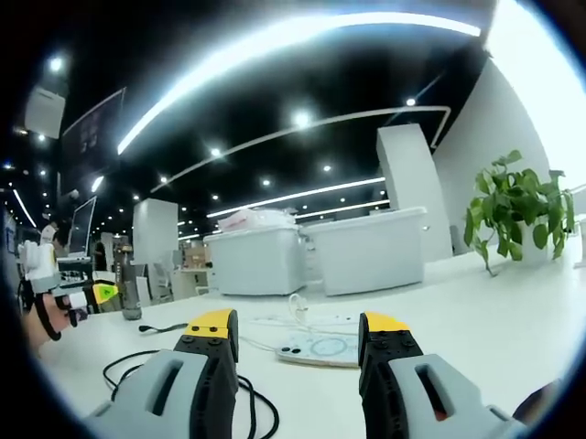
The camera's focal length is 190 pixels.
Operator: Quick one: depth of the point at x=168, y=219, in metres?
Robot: about 4.42 metres
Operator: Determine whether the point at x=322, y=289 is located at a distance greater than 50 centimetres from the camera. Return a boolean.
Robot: true
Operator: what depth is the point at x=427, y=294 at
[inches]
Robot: about 16 inches
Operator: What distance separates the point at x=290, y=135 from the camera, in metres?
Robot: about 3.30 metres
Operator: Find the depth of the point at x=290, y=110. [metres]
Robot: about 2.61 metres
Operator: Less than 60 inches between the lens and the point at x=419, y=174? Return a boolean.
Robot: false
